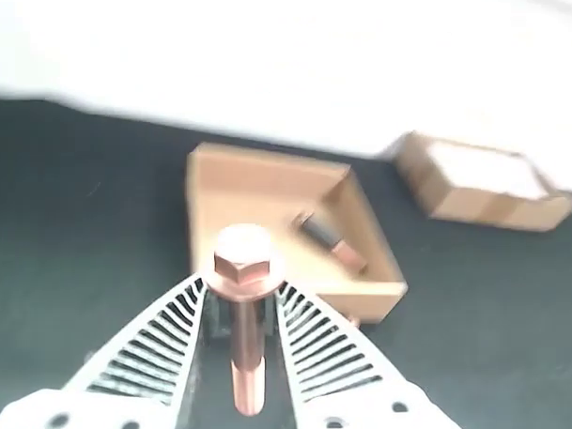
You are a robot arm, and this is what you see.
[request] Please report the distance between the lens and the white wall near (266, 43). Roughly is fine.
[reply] 44 centimetres
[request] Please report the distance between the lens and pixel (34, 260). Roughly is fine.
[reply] 29 centimetres
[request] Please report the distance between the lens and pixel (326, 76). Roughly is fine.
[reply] 48 centimetres
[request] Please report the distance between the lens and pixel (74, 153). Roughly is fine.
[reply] 38 centimetres
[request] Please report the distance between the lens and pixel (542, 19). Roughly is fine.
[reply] 46 centimetres
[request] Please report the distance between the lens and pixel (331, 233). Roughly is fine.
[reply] 37 centimetres
